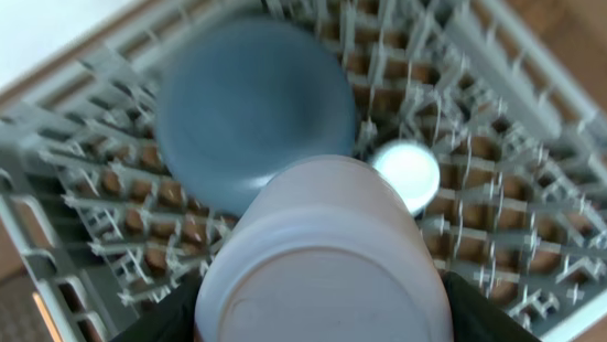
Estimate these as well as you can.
Input: Quick one: depth of the spot at <457, 61>? Give it in millimetres.
Output: 387 mm
Input: For this image, determine the depth of the spot at <399, 7>. Give it in millimetres.
Output: 404 mm
Input: How far is the spot at <85, 218> from where the picture was taken? Give it in millimetres.
Output: 415 mm
Input: The spot at <457, 61> to the spot at <556, 323>, how far? Give it in millimetres.
Output: 287 mm
Input: Please determine how far apart the spot at <518, 67> and the spot at <19, 172> are. Give it in millimetres.
Output: 510 mm
Input: How far away from the viewer does the spot at <556, 323> sit? Give it in millimetres.
Output: 338 mm
Input: I'd like the distance from the camera to the spot at <518, 67>. Give it in millimetres.
Output: 330 mm
Input: Please estimate how far the spot at <604, 173> lies from the spot at <399, 7>. Give it in millimetres.
Output: 268 mm
